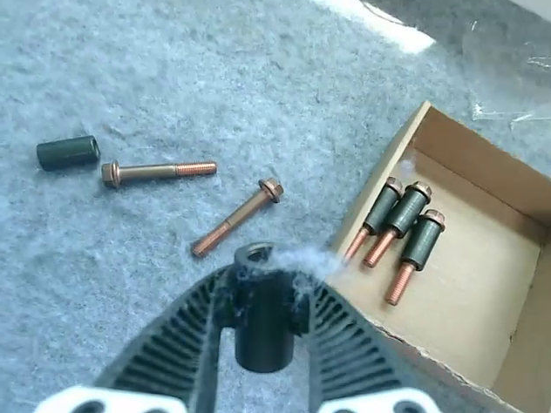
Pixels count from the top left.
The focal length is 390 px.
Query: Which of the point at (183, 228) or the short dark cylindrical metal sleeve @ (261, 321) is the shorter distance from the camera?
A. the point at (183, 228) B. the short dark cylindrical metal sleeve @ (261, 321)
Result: B.
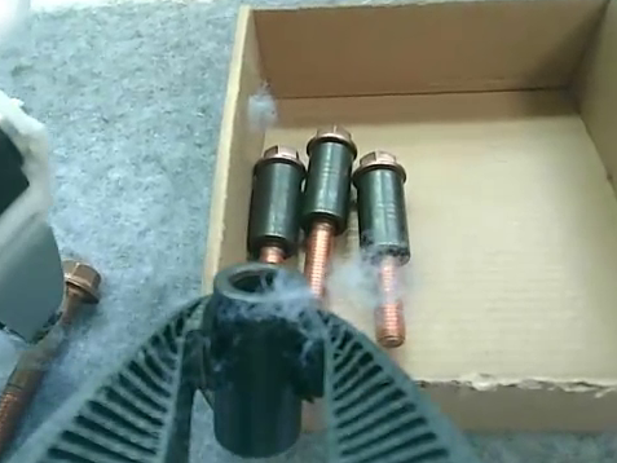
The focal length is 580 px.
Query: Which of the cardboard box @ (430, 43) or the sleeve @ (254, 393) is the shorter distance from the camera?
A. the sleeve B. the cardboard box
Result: A.
